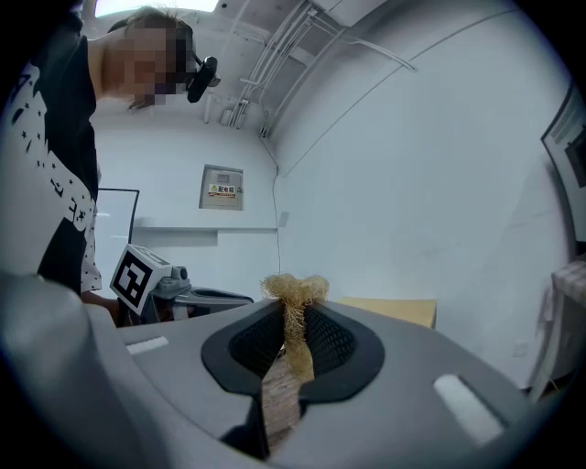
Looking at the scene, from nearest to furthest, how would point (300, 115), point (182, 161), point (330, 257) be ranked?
point (330, 257)
point (182, 161)
point (300, 115)

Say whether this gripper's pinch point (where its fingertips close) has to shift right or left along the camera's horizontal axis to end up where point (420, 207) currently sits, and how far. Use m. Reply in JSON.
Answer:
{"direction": "right", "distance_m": 0.663}

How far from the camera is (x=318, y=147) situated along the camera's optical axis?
3.939 ft

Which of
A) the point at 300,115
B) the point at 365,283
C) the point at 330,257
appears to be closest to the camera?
the point at 365,283

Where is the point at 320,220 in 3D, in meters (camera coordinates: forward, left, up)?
(1.191, -0.231, 0.089)

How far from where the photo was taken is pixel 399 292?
63.3 cm

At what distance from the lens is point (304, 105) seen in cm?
134.1

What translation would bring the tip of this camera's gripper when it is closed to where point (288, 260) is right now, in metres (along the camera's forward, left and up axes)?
(1.480, 0.048, -0.299)

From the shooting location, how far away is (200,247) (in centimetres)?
123.8

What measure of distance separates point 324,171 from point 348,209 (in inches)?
16.92

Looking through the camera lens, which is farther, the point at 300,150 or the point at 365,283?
the point at 300,150

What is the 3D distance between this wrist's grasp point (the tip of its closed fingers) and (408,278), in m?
0.83

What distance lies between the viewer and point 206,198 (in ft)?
4.32

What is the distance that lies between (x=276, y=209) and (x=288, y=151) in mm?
765

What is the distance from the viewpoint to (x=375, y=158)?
0.75 m

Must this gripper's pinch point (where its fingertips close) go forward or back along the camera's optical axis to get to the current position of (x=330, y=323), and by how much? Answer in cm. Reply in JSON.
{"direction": "back", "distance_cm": 3.3}

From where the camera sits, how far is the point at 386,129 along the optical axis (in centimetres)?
66.3

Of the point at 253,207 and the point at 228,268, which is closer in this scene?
the point at 228,268

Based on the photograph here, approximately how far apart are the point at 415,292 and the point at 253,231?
4.836ft

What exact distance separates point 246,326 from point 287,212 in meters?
1.57

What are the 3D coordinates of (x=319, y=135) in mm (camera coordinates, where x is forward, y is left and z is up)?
(1180, -249, 931)

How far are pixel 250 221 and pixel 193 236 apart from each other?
0.62 metres

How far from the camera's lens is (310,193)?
1291 millimetres

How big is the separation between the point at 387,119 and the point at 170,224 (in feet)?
6.32

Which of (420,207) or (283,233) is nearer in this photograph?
(420,207)

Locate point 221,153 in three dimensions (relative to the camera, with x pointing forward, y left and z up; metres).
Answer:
(1.501, 0.918, 0.977)

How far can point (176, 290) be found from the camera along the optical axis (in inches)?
5.69
